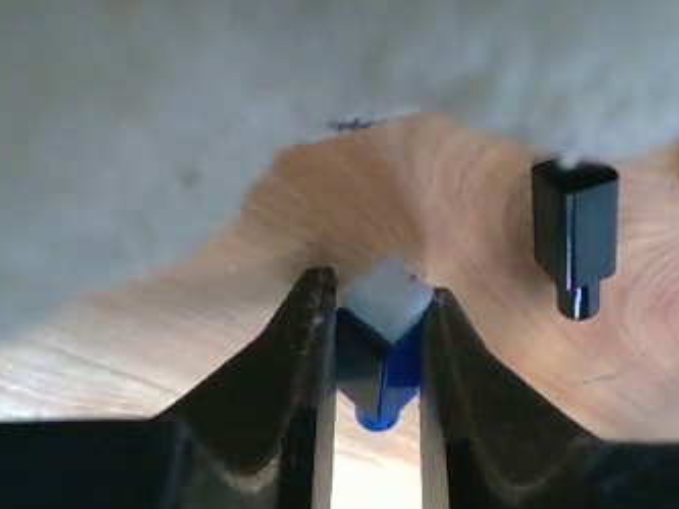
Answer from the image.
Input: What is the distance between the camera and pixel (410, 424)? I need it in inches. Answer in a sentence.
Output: Pixel (410, 424) sits about 7.1 inches away.
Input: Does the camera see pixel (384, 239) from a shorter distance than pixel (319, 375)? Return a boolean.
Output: False
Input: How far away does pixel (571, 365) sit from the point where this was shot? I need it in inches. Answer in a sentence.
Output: The camera is 7.3 inches from pixel (571, 365).
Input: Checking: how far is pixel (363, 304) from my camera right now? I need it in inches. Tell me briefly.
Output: 5.0 inches, roughly.
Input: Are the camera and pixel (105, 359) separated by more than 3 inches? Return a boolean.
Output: True
